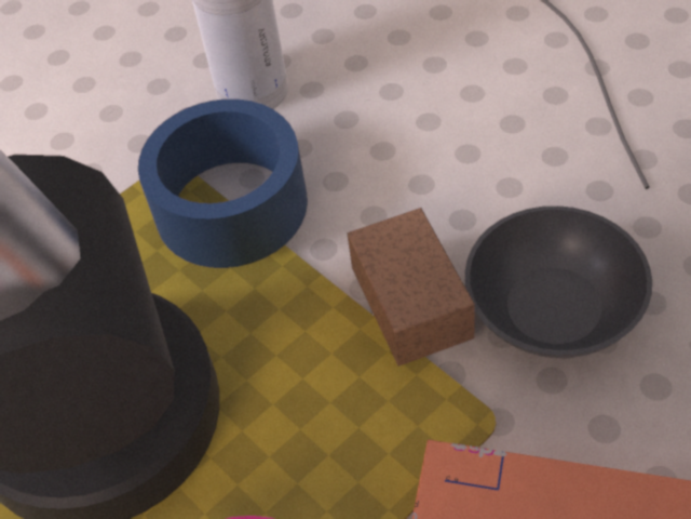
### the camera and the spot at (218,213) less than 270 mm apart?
No.

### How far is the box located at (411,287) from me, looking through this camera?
594 mm.

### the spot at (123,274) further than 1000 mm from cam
No.

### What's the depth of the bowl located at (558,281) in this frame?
630 mm.

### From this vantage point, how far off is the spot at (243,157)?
708 mm.

